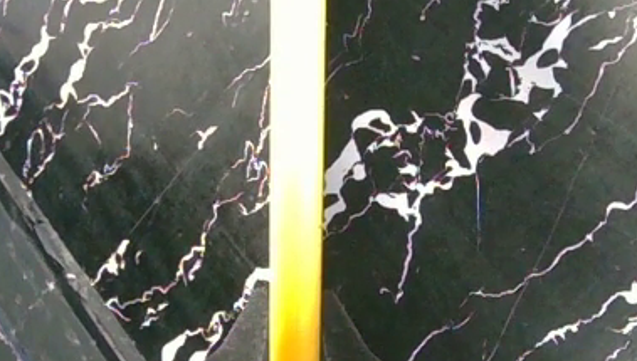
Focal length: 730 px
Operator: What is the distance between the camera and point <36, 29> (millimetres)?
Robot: 445 millimetres
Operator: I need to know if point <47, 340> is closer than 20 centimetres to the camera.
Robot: no
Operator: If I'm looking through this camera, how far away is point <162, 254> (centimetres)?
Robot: 41.6 centimetres
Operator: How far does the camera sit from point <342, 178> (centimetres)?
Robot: 35.4 centimetres
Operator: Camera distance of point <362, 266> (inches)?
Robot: 14.0 inches
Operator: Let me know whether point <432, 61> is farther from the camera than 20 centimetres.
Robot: yes
